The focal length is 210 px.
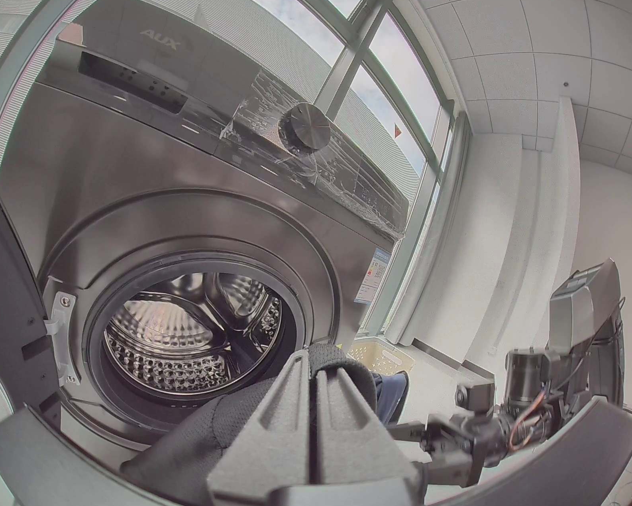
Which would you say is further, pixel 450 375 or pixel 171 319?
pixel 450 375

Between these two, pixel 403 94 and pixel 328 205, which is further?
pixel 403 94

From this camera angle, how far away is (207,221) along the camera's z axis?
0.654ft

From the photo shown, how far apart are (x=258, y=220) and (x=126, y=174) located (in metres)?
0.144

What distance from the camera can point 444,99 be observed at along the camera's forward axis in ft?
6.197

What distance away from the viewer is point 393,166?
5.340ft

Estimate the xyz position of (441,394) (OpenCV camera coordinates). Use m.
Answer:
(0.970, 1.102, 1.272)

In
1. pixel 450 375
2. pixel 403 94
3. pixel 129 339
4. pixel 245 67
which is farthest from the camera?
pixel 450 375

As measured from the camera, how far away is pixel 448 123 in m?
1.941

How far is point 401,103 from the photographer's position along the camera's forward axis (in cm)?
141.9

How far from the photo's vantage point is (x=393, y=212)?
36.9cm

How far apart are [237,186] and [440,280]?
2.457 m

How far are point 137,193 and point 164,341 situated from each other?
1.634 ft

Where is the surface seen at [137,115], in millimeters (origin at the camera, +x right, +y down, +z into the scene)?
(-154, -118, 119)

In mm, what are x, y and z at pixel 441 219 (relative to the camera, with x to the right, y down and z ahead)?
(1359, -355, 2025)

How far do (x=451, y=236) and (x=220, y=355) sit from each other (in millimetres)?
2466

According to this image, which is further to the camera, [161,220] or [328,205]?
[328,205]

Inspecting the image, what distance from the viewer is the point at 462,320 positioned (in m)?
1.905

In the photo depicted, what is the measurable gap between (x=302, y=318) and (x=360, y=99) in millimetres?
1478

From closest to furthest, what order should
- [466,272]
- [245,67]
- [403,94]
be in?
[245,67] → [403,94] → [466,272]

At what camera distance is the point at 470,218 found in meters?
2.020

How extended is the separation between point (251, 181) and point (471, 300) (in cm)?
248.2

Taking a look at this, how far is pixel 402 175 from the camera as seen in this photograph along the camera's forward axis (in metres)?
1.753
